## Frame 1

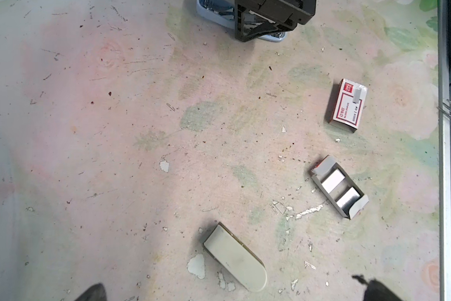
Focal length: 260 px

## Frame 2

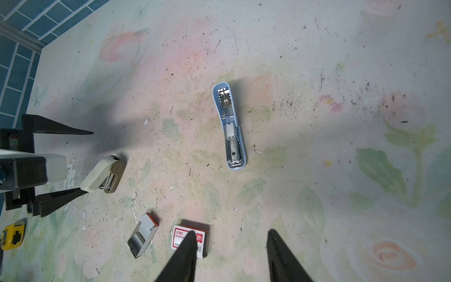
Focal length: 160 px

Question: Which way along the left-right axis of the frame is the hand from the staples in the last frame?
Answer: right

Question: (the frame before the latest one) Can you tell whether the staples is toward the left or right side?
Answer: right

